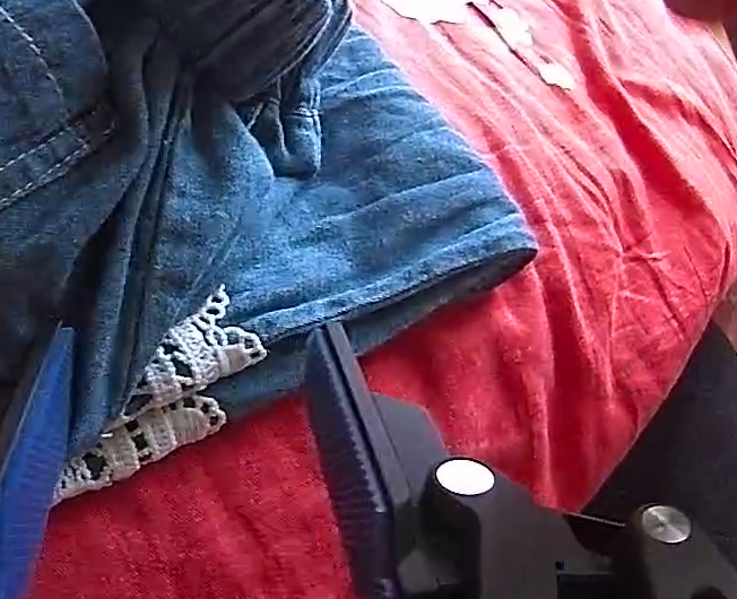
From the viewpoint of this photo, the spot at pixel (666, 228) is 27.3 centimeters away.
The scene depth at the spot at pixel (578, 187) is 25.1 centimeters.
Of the spot at pixel (383, 149) and the spot at pixel (596, 503), the one in front from the camera's view is the spot at pixel (383, 149).
